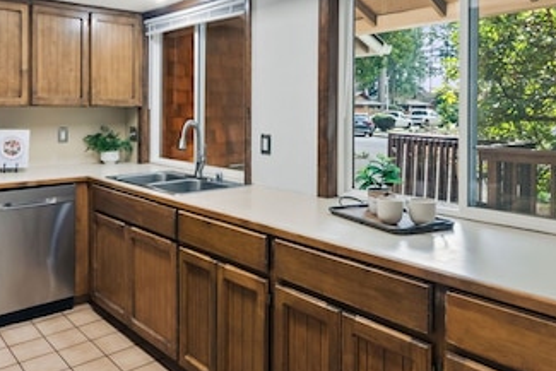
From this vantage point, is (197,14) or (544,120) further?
(197,14)

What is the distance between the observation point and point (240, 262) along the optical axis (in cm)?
214

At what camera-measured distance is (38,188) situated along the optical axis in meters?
2.93

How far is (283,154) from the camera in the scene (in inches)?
113

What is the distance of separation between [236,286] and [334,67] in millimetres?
1227

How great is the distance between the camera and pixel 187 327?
2.44 m

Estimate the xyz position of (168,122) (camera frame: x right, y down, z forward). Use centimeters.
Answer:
(-88, -50, 385)

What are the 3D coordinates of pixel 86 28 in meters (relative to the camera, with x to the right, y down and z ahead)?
(-1.41, -1.16, 3.43)

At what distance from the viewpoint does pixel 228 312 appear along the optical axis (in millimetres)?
2229

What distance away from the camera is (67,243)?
3.11 metres

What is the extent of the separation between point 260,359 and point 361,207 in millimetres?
790

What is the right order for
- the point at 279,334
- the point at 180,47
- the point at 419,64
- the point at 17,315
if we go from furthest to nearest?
the point at 180,47
the point at 17,315
the point at 419,64
the point at 279,334

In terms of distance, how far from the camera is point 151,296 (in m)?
2.67

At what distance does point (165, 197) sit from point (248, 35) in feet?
3.68

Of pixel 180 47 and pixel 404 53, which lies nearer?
pixel 404 53

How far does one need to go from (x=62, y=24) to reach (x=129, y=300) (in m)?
1.98

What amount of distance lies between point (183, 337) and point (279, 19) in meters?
1.77

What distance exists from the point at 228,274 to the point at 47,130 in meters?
2.22

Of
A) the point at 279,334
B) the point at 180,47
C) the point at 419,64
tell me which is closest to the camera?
the point at 279,334

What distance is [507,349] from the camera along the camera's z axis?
1.47 m

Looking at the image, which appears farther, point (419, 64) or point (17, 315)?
point (17, 315)

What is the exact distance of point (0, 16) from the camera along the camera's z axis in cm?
297

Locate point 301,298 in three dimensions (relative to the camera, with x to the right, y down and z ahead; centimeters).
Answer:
(7, 41, 192)
